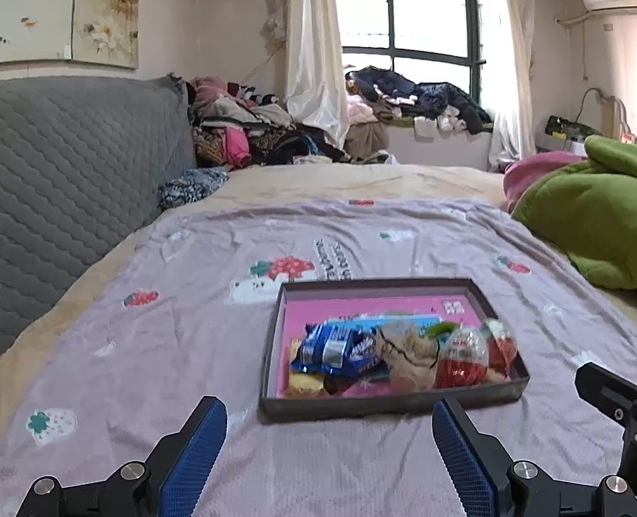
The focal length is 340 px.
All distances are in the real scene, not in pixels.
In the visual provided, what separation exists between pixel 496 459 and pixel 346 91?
2.660 m

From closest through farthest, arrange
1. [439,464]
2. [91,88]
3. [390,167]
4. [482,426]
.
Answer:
[439,464] → [482,426] → [91,88] → [390,167]

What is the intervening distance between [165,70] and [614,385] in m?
2.288

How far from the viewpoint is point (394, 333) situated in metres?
0.327

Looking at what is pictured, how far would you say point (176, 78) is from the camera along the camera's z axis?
152.4 cm

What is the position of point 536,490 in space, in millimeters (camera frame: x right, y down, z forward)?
(52, 52, 53)

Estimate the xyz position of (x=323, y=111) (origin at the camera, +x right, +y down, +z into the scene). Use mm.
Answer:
(29, -1047, 2246)

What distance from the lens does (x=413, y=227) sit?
761 mm

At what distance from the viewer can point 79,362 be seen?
1.283ft

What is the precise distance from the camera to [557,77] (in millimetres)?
2255

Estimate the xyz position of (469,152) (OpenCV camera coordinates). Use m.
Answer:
(1.306, -0.981, 2.698)

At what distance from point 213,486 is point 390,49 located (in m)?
3.614

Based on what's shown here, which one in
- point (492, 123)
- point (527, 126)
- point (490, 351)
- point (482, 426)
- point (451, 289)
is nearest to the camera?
point (482, 426)

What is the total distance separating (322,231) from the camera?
77.0 cm

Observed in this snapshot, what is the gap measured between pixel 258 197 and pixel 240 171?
57.5 centimetres

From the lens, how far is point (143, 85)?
126.3 centimetres

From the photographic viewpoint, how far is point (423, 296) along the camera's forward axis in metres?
0.506

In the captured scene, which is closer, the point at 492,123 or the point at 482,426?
the point at 482,426

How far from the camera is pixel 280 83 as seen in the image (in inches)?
93.83

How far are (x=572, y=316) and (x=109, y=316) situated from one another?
30.65 inches

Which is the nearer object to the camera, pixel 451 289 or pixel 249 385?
pixel 249 385

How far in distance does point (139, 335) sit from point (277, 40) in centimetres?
255.0

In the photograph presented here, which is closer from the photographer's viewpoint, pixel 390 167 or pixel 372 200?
pixel 372 200
